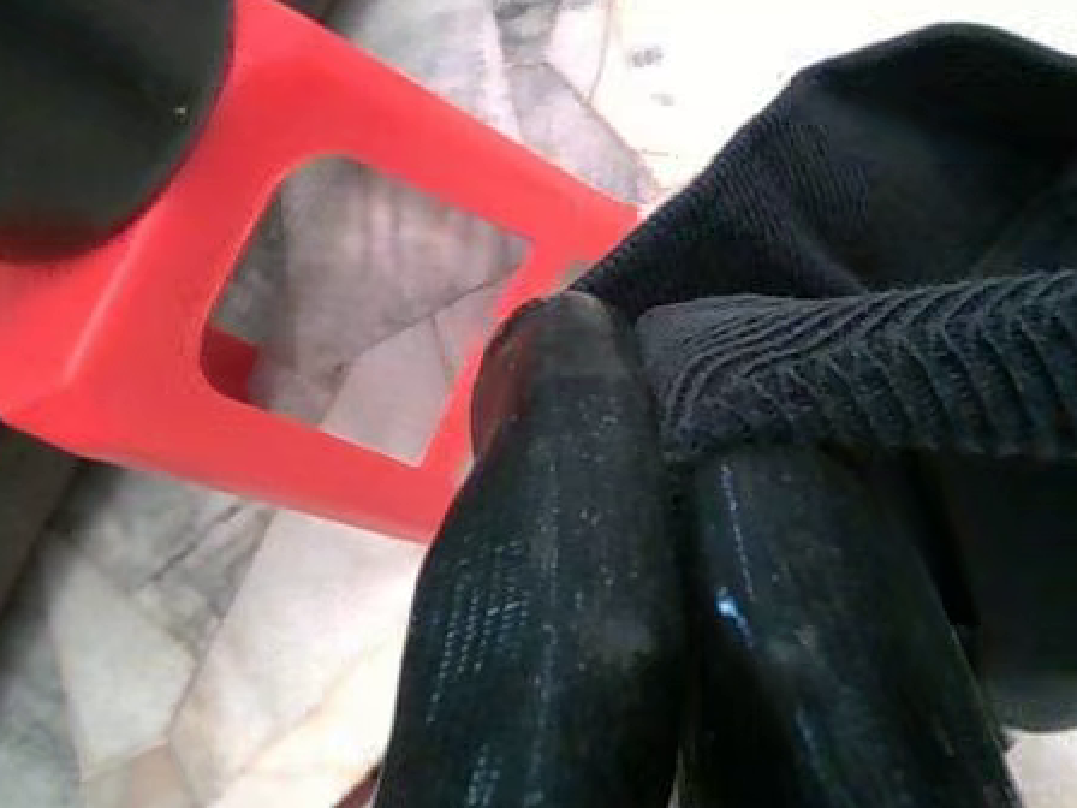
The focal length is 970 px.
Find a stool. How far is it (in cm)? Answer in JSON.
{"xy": [92, 349], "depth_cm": 48.9}
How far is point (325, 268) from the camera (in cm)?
95.2
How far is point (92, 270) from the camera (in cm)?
49.3
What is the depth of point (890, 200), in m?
0.12
